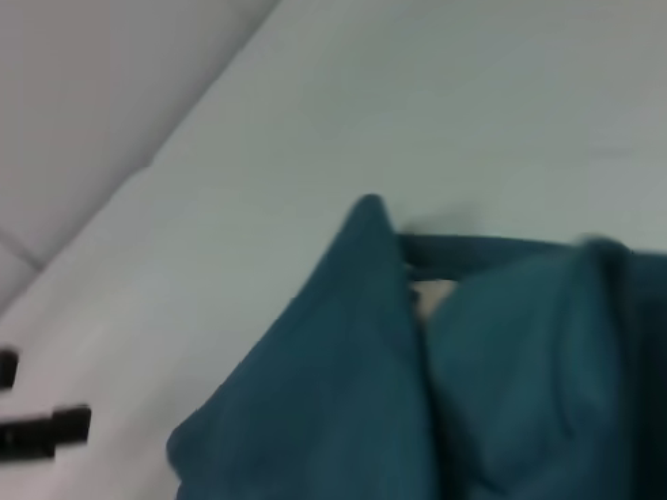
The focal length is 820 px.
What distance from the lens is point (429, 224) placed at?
1.660 feet

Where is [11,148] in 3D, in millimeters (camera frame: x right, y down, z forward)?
(-319, -101, 843)

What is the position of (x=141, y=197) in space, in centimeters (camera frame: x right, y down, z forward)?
(-18.7, -5.1, 82.1)

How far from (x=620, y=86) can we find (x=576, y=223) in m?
0.113

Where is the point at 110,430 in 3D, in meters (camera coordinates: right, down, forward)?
(-0.146, 0.118, 0.557)

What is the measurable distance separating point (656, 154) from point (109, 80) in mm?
636

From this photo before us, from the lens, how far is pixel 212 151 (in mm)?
801

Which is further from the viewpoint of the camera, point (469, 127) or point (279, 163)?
point (279, 163)

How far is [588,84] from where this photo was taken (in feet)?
1.670

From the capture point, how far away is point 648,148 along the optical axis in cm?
43.7

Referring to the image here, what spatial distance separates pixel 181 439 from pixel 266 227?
198 millimetres

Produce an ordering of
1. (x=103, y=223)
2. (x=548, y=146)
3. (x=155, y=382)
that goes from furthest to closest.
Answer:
(x=103, y=223)
(x=155, y=382)
(x=548, y=146)

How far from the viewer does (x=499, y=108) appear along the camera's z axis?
1.814ft

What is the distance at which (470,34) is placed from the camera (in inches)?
25.60

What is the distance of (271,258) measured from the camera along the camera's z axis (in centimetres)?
59.1

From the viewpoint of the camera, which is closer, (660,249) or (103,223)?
(660,249)

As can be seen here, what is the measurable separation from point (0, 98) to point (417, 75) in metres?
0.433

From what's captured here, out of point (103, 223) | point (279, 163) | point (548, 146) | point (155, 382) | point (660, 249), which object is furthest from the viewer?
point (103, 223)

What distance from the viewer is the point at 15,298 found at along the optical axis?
0.862 metres

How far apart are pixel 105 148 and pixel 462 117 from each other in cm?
46.8

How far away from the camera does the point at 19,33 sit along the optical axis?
2.762ft

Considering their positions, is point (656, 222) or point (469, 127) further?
point (469, 127)

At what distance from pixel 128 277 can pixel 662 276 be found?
1.537 feet
